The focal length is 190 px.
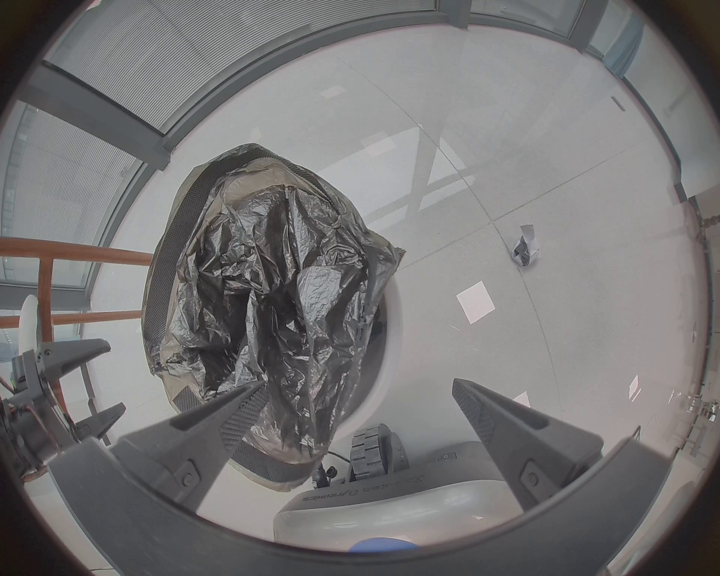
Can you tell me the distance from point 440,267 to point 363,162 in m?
0.281

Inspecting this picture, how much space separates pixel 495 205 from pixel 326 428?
46.9 cm

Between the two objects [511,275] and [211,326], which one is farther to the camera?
[511,275]

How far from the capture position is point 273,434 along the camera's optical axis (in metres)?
0.116

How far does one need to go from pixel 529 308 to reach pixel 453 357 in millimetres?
194

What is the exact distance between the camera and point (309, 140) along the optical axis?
40.8 cm

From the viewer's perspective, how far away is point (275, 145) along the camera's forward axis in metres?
0.423

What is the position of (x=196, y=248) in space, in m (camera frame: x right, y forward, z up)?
(-0.151, 0.144, 0.036)

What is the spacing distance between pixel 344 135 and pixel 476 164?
0.314 metres

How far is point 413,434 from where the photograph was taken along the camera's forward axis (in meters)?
0.340

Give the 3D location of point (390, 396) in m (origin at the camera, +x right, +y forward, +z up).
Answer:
(0.064, 0.357, -0.221)

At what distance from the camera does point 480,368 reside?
0.328m

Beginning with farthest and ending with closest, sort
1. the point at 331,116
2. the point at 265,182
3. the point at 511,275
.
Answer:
the point at 331,116 → the point at 511,275 → the point at 265,182

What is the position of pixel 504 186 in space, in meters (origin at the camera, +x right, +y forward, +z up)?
(0.320, 0.334, 0.222)

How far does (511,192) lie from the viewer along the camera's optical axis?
0.331 m

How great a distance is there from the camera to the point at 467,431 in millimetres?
322

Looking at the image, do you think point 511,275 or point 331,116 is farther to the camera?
point 331,116

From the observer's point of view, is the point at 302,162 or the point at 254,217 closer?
the point at 254,217

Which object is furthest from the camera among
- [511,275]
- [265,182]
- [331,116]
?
[331,116]

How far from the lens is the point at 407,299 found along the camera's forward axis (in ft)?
1.179

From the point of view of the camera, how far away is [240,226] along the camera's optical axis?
5.43 inches

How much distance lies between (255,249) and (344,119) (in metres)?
0.478

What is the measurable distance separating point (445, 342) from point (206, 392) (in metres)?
0.373
